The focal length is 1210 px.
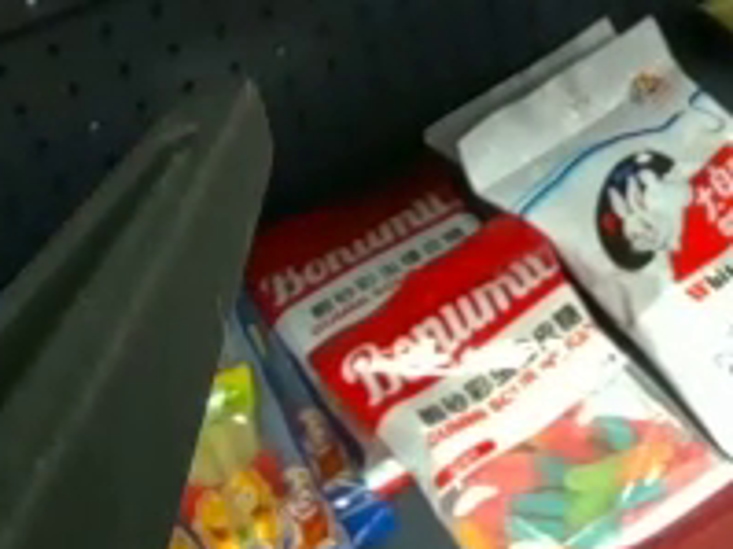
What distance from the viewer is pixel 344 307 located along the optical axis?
632 mm

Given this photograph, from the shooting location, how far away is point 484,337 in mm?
571

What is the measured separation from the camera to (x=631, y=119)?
0.637 m

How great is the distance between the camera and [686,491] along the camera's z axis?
0.539 meters

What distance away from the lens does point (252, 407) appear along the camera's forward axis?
592mm

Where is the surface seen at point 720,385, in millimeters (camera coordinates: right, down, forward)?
(167, 54, 558)

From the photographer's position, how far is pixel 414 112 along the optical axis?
71.8 centimetres

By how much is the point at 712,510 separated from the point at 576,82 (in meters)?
0.241

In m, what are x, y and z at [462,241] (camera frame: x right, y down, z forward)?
(0.051, -0.016, 0.636)

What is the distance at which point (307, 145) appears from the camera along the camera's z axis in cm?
70.2

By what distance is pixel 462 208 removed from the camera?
0.654m

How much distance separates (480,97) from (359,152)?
0.254 feet

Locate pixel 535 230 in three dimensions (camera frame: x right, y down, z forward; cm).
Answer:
(8.5, -2.1, 60.5)

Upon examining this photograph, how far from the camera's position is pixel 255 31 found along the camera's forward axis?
0.648 meters
